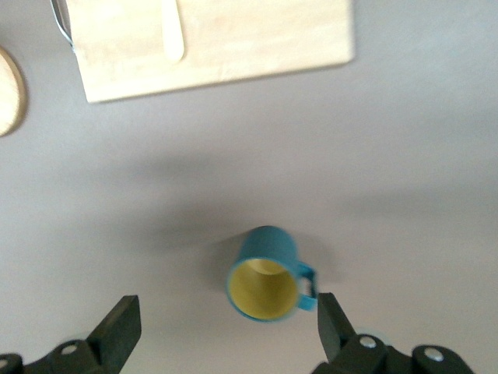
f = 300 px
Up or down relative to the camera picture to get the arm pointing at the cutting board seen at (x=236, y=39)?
Going by the hand-eye camera, the hand must shift toward the cutting board seen at (x=236, y=39) up.
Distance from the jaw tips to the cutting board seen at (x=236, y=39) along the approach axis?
The gripper's remaining advance to be level with the cutting board seen at (x=236, y=39) is 0.206m.
